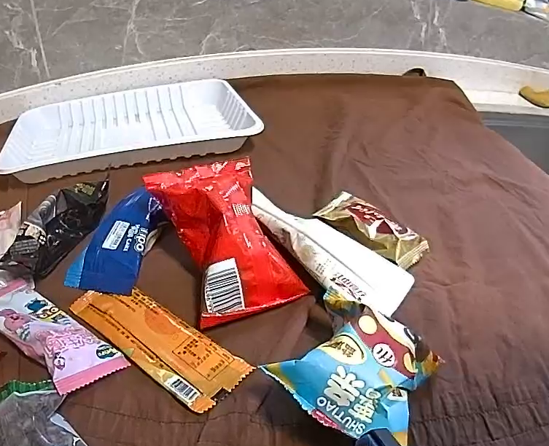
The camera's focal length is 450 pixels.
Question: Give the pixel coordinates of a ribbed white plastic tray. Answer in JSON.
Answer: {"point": [130, 130]}

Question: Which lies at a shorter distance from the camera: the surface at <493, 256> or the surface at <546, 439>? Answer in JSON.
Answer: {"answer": "surface at <546, 439>"}

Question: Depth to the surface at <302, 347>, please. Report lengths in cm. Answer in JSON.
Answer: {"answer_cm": 25.8}

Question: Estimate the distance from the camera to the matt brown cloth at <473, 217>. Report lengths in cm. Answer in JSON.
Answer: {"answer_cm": 39.8}

